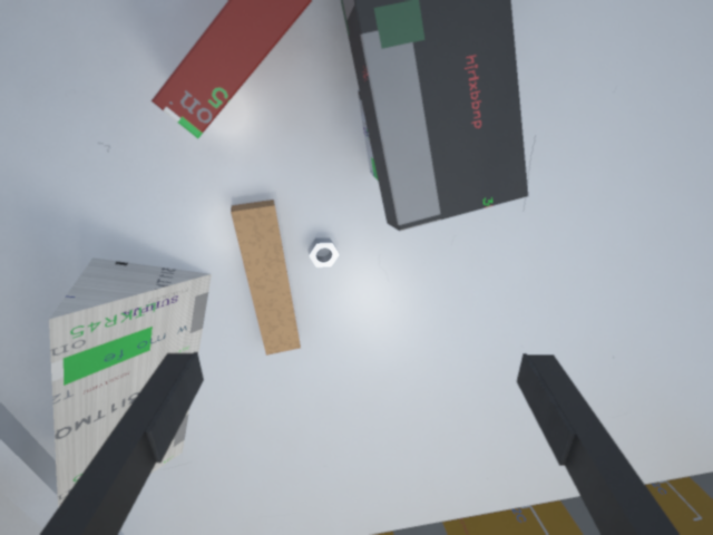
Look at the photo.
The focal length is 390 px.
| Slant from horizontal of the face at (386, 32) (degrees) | 15 degrees |
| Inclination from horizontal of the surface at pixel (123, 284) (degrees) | 90 degrees |
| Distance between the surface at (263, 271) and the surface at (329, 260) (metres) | 0.033 m |
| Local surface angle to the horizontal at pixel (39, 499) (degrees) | 0 degrees |
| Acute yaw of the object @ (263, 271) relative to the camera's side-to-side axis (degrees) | 86 degrees |
